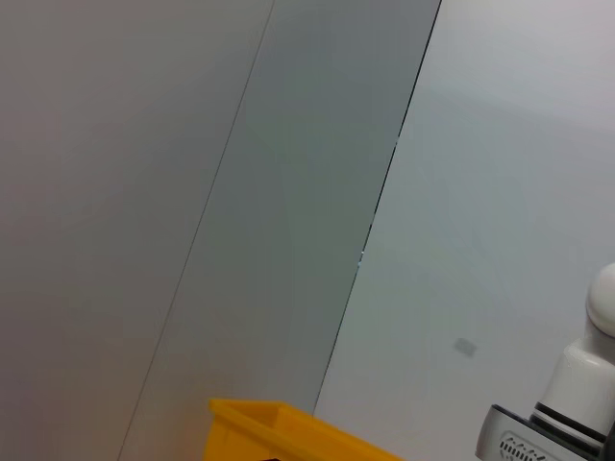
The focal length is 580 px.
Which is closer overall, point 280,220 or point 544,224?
point 280,220

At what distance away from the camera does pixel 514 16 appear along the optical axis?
95.5 centimetres

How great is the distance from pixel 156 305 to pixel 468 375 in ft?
1.657

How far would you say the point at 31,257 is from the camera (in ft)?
1.547

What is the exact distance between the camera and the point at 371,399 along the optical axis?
0.924m

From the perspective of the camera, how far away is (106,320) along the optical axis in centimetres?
54.9

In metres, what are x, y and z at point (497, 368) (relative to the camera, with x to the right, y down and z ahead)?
(0.288, 0.199, 0.865)

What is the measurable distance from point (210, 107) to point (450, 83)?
516 mm

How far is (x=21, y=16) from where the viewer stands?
425mm

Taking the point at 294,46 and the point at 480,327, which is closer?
the point at 294,46

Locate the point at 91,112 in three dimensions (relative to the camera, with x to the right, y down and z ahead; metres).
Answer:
(-0.173, -0.100, 0.489)

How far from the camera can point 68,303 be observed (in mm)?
511

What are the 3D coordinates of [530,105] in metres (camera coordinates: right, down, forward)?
(0.358, -0.200, 0.919)

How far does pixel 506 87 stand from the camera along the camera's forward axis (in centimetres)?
93.8

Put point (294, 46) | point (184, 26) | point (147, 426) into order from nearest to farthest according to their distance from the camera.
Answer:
point (184, 26) < point (147, 426) < point (294, 46)

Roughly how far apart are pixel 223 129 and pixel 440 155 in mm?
454

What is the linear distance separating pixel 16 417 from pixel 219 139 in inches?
12.73

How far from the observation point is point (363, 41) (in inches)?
32.77

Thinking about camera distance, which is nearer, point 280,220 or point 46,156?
point 46,156

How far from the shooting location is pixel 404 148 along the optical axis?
98.3cm

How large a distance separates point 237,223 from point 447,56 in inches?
20.67

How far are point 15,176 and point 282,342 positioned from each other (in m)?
0.462

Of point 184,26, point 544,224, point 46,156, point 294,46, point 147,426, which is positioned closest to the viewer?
point 46,156
